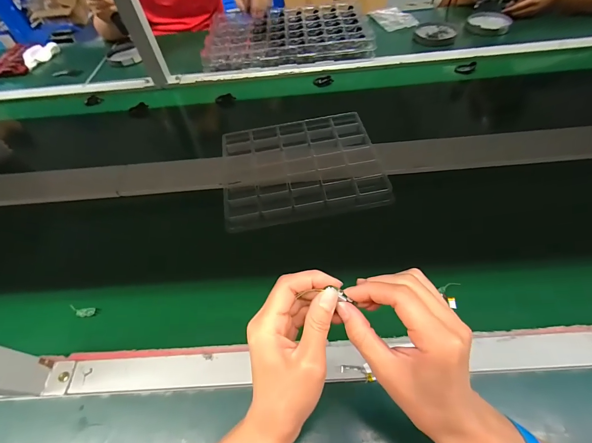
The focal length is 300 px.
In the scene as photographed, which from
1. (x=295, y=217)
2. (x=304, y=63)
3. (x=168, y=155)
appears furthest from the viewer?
(x=168, y=155)

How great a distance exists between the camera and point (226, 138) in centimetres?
62.0

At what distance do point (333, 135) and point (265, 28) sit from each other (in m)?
0.50

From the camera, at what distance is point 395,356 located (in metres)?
0.21

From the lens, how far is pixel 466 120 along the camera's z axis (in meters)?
1.14

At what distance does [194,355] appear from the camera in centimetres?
39.8

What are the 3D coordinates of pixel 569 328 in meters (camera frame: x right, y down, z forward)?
(0.350, 0.137, 0.383)

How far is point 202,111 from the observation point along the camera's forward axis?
120.1 cm

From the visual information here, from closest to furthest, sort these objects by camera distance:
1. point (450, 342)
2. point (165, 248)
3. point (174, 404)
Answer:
point (450, 342) → point (174, 404) → point (165, 248)

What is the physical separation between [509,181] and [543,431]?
0.67 metres

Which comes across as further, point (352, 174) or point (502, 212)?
point (502, 212)

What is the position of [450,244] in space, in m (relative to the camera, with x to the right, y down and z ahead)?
(0.526, 0.080, 1.024)

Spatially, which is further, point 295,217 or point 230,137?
point 230,137

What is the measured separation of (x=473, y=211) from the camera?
3.079ft

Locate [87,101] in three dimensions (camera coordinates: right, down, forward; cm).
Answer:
(-54.6, -31.6, 78.8)

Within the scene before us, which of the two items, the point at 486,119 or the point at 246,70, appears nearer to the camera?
the point at 246,70

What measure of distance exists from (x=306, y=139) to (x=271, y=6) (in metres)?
0.63

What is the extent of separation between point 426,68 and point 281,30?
0.42m

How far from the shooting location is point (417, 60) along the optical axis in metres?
0.79

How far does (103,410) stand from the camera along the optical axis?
14.50 inches

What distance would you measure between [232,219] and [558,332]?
0.48 m

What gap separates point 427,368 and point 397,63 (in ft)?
2.65

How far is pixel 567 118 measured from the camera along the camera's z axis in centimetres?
90.2
